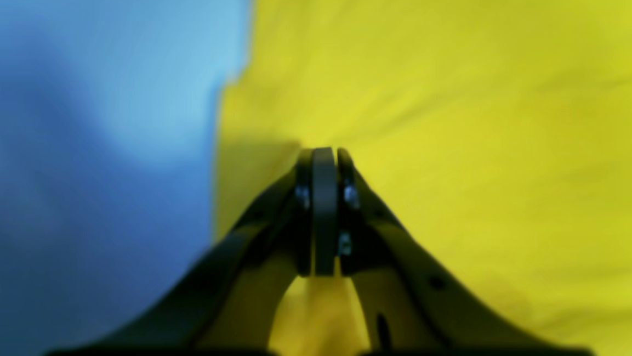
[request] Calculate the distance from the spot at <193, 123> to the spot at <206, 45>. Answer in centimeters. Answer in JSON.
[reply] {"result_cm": 3.9}
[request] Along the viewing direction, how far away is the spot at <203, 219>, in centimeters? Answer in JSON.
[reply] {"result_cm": 13.4}
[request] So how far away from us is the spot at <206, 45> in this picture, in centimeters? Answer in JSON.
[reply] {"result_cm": 14.6}
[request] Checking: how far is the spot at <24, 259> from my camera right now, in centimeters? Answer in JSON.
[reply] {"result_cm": 15.0}
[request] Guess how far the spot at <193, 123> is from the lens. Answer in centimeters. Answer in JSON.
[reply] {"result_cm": 14.1}
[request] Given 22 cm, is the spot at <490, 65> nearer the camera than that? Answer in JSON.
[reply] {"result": true}
